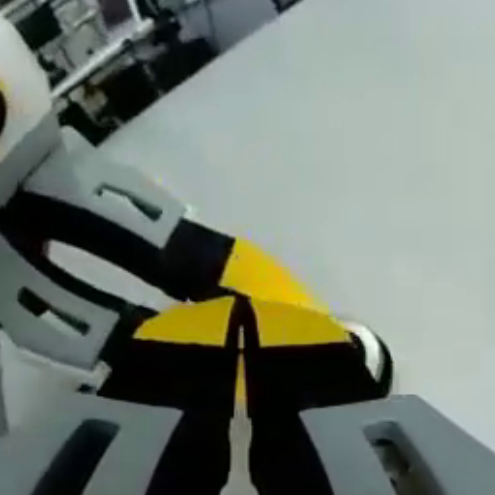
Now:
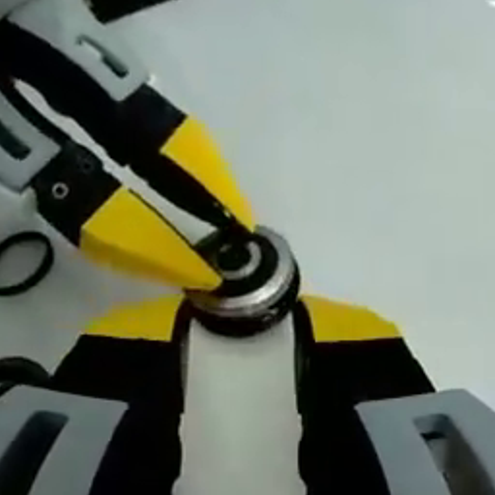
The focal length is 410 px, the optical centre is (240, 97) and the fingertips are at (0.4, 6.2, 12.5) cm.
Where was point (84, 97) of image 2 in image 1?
[124, 246]
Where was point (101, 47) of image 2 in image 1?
[124, 191]
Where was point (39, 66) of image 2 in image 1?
[69, 226]
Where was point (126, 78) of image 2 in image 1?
[161, 218]
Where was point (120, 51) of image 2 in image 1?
[146, 192]
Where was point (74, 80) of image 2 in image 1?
[108, 233]
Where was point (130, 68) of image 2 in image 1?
[162, 207]
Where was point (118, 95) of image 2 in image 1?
[159, 241]
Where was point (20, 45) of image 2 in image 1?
[43, 210]
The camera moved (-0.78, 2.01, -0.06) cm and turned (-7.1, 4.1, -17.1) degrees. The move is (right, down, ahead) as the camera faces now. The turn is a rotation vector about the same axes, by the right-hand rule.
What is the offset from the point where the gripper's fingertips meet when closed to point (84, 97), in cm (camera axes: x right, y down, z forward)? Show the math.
Same point in image 1: (124, 246)
Lens distortion: too large to triangulate
Depth ≈ 14.7 cm
Right of the camera ≈ -5.9 cm
Down from the camera ≈ 0.0 cm
From the fingertips = (right, down, depth) − fingertips = (-5.9, 0.0, 14.7) − (0.4, 6.2, 12.5) = (-6.3, -6.2, 2.2) cm
Between the fingers? no
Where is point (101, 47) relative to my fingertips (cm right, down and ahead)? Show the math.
Same point in image 1: (124, 191)
Lens distortion: too large to triangulate
Depth ≈ 14.7 cm
Right of the camera ≈ -5.2 cm
Down from the camera ≈ -1.9 cm
From the fingertips = (right, down, depth) − fingertips = (-5.2, -1.9, 14.7) − (0.4, 6.2, 12.5) = (-5.6, -8.1, 2.2) cm
Between the fingers? no
